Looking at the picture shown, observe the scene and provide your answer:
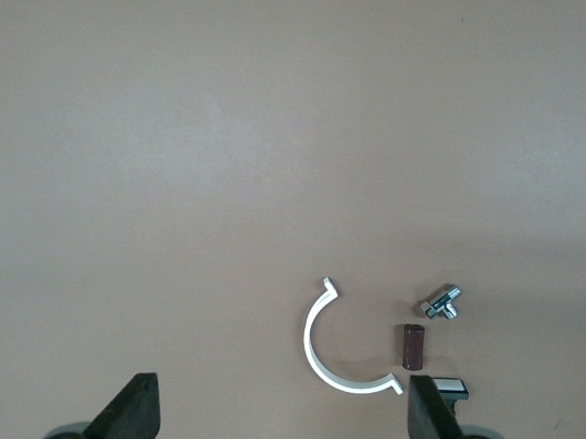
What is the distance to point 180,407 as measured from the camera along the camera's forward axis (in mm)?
658

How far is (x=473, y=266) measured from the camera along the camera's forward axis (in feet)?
1.965

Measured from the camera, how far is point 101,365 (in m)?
0.666

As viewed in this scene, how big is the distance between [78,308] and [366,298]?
443mm

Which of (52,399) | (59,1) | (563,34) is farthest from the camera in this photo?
(52,399)

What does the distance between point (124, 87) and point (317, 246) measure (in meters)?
0.362

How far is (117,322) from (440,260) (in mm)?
497

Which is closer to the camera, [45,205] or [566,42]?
[566,42]

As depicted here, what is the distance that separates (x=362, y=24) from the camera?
590mm

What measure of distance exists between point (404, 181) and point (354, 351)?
0.263 meters

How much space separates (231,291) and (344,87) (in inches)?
13.31

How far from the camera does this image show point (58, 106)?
0.641 m

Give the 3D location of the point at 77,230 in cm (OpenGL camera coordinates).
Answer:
(-32.6, -1.7, -65.3)

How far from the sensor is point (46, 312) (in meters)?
0.668

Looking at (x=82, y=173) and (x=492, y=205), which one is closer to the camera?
(x=492, y=205)

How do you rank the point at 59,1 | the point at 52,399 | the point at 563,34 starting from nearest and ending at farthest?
the point at 563,34 < the point at 59,1 < the point at 52,399

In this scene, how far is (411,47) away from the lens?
586 mm

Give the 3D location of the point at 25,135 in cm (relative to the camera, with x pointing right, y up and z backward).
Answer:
(-39.7, 12.5, -64.9)

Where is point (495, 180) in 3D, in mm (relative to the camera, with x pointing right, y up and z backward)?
(286, 55, -587)

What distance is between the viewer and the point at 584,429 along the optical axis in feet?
1.966

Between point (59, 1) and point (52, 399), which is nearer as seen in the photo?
point (59, 1)

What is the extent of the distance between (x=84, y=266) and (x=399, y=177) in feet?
1.607

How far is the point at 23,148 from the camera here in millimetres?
651
